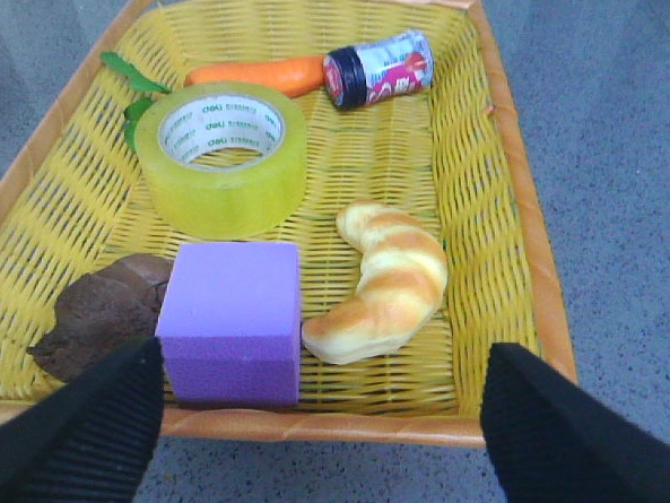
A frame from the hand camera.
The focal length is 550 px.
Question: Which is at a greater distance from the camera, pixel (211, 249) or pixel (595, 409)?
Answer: Pixel (211, 249).

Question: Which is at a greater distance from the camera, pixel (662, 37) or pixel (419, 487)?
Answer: Pixel (662, 37).

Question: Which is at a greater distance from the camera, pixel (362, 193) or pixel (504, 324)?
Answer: Pixel (362, 193).

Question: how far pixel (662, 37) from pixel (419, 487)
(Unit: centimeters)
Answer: Approximately 51.1 centimetres.

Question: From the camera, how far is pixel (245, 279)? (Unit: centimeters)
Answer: Approximately 26.3 centimetres.

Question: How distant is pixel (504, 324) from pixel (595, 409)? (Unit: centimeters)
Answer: Approximately 19.5 centimetres.

